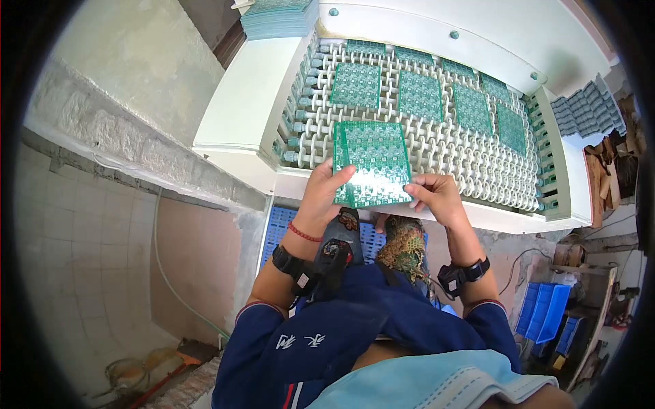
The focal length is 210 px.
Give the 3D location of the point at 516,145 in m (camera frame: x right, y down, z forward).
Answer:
(0.480, -0.161, 0.384)

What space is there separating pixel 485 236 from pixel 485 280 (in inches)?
50.84

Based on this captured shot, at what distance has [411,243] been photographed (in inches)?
24.96

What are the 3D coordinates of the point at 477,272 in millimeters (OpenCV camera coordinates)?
(259, 121, 305)

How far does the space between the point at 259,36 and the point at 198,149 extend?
28.4 cm

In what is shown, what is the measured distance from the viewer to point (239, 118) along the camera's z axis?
12.15 inches

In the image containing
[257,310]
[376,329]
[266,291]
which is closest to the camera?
[376,329]

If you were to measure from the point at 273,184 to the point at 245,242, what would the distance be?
0.463 m

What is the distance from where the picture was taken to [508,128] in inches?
15.41

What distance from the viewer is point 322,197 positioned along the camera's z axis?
32.1 cm

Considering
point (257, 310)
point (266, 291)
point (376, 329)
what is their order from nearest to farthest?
point (376, 329) < point (257, 310) < point (266, 291)

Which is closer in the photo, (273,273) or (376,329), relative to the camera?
(376,329)

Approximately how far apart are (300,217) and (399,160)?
0.187 m

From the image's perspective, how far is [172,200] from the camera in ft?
5.137

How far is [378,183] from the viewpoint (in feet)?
1.094

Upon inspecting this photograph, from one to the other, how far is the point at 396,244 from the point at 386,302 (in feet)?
1.157

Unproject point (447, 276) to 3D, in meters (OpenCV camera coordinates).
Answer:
(0.195, 0.122, 0.315)

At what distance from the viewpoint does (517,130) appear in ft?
1.281

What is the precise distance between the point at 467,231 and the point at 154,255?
2.374 m

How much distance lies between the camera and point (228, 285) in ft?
4.365

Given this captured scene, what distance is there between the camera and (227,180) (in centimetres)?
85.7

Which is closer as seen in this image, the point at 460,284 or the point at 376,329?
the point at 376,329
